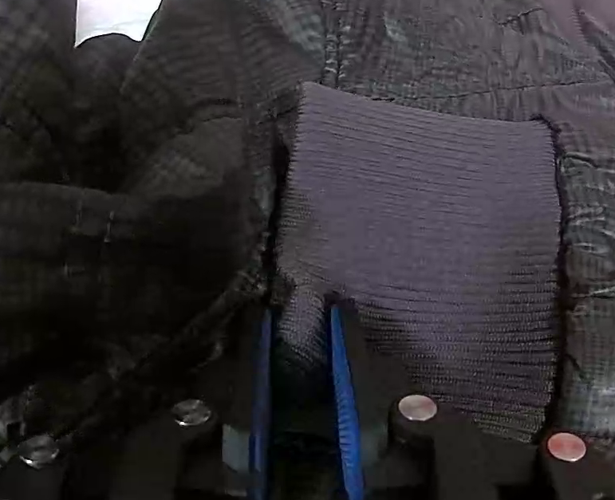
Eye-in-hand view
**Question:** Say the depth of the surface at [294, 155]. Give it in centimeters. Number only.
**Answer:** 12.9

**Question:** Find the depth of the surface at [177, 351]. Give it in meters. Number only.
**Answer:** 0.103

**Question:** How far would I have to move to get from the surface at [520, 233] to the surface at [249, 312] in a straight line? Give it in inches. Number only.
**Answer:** 3.2

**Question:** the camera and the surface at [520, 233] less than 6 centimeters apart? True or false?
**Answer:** False.

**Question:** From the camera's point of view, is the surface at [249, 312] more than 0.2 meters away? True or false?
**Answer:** False.

